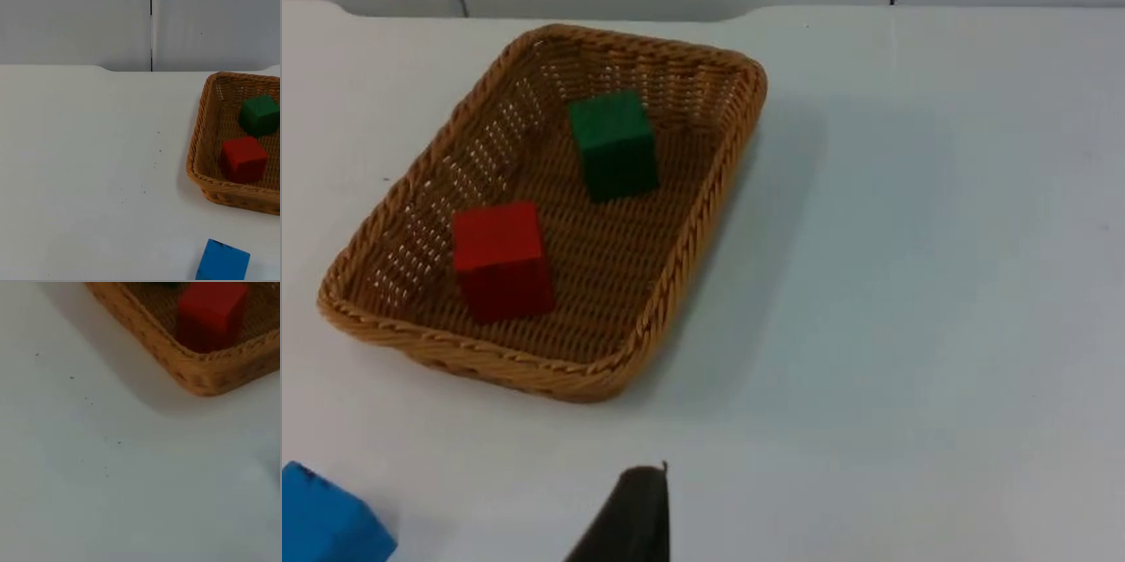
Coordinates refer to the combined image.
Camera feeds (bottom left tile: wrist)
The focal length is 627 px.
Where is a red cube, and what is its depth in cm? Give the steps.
Position in the image: (211, 311)
Opposite edges: (177, 308), (242, 320)
Size in the image = √((242 - 177)² + (320 - 308)²) = 66 px
Physical size ≈ 6.4 cm
Distance = focal length · physical size / size in the image = 627 · 6.4 / 66 = 60.8 cm
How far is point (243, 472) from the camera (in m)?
0.52
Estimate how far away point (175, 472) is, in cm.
51.9
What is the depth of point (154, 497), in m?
0.50
